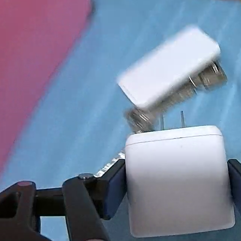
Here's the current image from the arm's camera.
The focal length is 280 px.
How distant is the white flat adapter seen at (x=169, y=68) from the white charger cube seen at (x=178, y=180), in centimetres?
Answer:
roughly 11.3 cm
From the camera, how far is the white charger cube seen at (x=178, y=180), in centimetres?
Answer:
roughly 12.3 cm
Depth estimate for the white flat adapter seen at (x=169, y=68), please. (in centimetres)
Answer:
roughly 21.3 cm
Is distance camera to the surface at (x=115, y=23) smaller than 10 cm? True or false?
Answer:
false
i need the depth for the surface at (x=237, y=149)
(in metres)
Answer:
roughly 0.190 m
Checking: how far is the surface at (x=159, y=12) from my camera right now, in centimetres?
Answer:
roughly 26.7 cm
